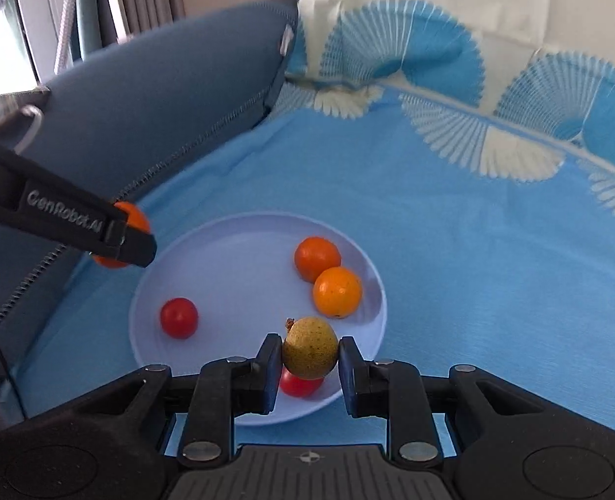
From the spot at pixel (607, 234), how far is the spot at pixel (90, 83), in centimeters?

60.7

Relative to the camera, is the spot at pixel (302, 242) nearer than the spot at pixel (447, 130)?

yes

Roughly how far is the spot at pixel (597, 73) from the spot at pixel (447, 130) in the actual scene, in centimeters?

26.1

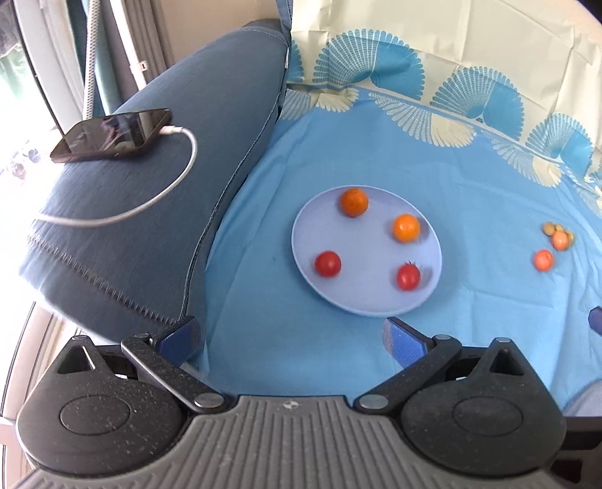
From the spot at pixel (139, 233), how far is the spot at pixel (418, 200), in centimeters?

38.9

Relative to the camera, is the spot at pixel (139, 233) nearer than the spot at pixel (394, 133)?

yes

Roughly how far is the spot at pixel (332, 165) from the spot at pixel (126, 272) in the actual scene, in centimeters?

35.2

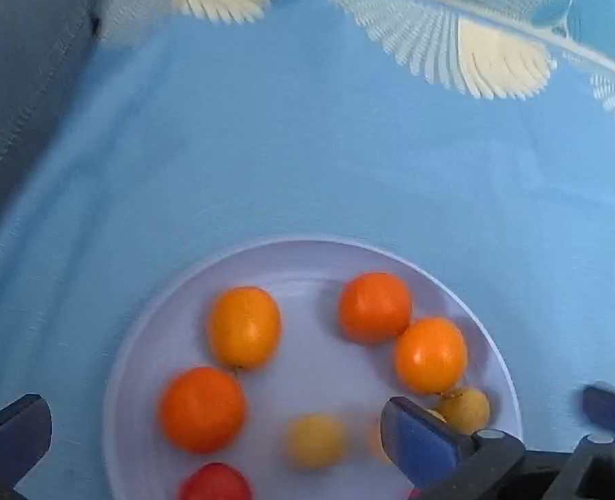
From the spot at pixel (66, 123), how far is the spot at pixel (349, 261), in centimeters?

19.6

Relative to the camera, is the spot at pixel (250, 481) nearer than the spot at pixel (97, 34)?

yes

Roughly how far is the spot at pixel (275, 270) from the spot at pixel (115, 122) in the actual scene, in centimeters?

15.2

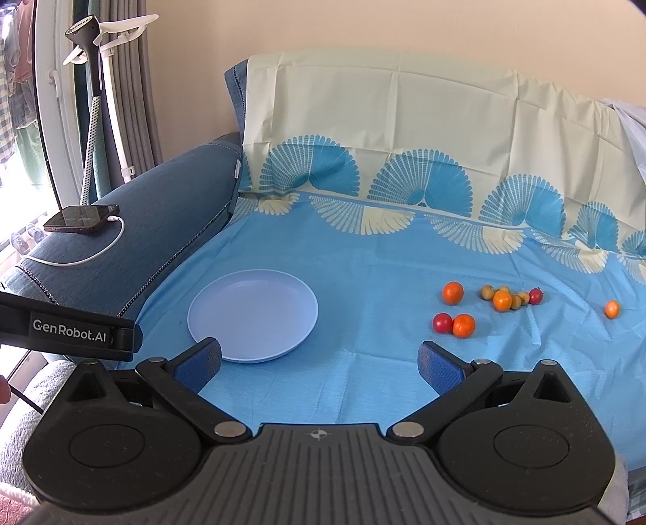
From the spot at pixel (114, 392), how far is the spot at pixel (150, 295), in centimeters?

46.8

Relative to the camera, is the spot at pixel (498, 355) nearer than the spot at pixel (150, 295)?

yes

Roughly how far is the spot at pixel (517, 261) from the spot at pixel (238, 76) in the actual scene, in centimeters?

84.7

